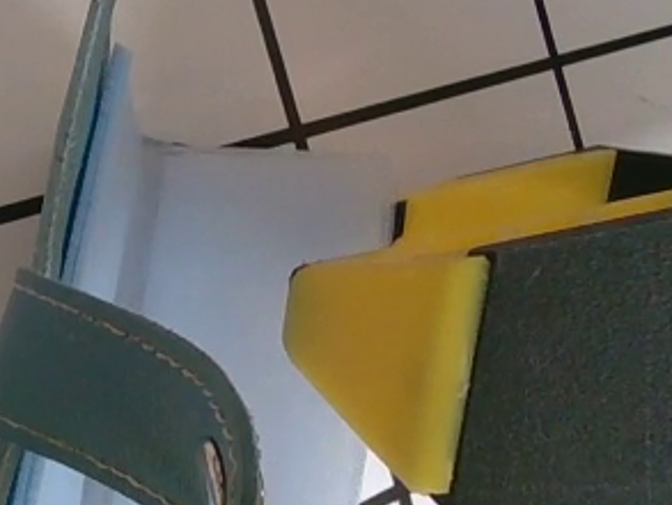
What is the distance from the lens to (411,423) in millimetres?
126

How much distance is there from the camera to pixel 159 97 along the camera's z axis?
0.219 meters

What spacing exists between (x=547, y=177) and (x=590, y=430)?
3.67 inches

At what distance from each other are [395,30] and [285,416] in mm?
114

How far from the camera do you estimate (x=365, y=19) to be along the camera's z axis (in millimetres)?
256

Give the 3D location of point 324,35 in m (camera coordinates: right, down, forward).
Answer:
(-0.004, -0.059, 0.248)

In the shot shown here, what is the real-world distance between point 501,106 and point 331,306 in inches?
6.29

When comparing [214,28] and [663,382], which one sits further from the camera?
[214,28]

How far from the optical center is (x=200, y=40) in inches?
8.94

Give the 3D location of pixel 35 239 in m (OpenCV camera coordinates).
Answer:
(-0.069, -0.003, 0.200)

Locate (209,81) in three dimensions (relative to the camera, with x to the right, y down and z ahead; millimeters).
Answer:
(-32, -43, 228)

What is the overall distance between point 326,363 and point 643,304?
0.047 m

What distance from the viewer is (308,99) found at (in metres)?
0.244

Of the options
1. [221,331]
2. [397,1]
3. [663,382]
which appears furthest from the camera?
[397,1]

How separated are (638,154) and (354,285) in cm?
9.3

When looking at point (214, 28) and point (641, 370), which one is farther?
point (214, 28)

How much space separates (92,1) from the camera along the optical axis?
0.207m

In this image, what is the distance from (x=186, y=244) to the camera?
217mm

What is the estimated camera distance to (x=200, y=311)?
0.216 m

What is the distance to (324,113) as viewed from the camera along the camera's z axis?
246 mm

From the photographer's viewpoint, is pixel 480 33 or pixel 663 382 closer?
pixel 663 382

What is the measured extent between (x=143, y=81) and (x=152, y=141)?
0.015m

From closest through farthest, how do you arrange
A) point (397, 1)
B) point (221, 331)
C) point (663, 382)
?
point (663, 382) → point (221, 331) → point (397, 1)
